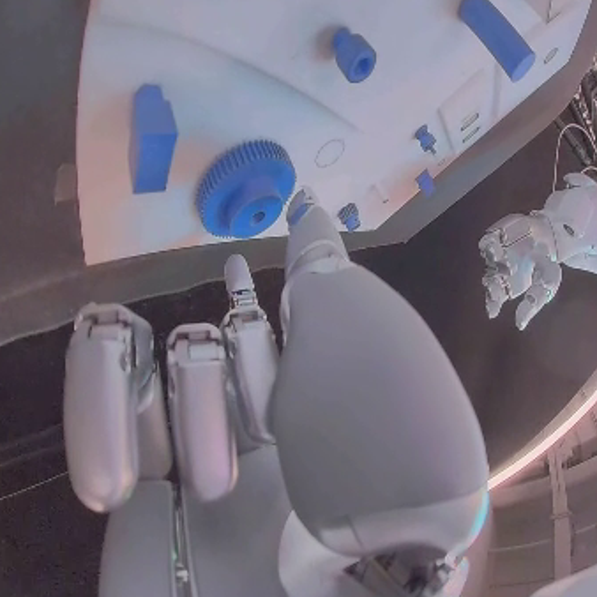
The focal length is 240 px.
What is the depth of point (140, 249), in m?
0.13
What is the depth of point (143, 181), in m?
0.06
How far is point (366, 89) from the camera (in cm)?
10.1
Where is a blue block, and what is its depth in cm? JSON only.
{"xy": [151, 138], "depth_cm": 5.5}
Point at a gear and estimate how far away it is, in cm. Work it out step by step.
Pixel: (248, 188)
Edge pixels: (206, 229), (285, 150)
Size in pixels = sqrt((285 - 206)^2 + (229 - 150)^2) = 112 px
Actual size ≈ 5.5 cm
Distance from the camera = focal length * actual size / size in pixels = 240 * 5.5 / 112 = 11.8 cm
